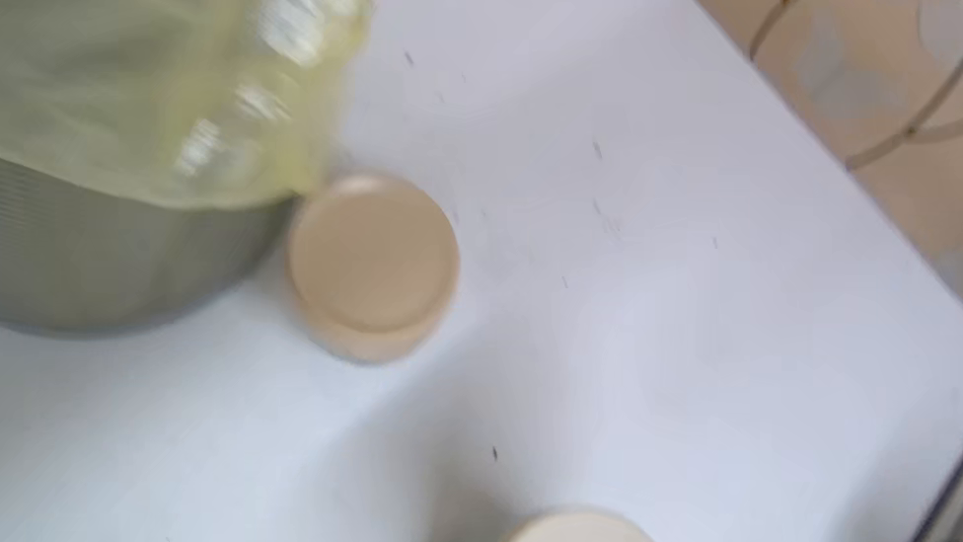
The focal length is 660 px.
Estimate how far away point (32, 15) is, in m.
0.112
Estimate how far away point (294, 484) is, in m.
0.338
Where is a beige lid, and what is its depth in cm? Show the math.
Position in the image: (369, 241)
Endpoints: (345, 178), (404, 354)
Size in the image = √((404 - 345)² + (354 - 178)²) = 186 px
Actual size ≈ 8.4 cm
Distance from the camera = focal length × actual size / size in the image = 660 × 8.4 / 186 = 29.8 cm
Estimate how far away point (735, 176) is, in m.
0.491
